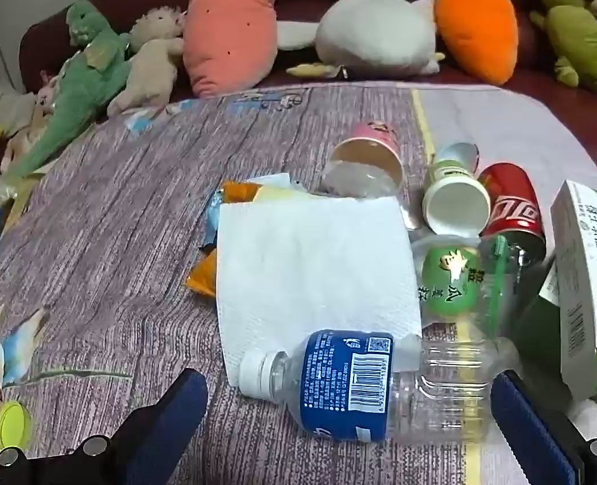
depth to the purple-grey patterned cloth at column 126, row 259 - 34.5 centimetres.
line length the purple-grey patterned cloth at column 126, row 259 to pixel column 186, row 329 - 14.0 centimetres.
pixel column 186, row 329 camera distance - 25.7 centimetres.
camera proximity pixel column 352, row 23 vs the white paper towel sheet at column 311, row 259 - The white paper towel sheet at column 311, row 259.
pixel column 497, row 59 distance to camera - 72.7 centimetres.
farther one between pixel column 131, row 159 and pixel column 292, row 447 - Pixel column 131, row 159.
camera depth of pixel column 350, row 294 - 22.5 centimetres.
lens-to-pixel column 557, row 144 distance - 39.2 centimetres.
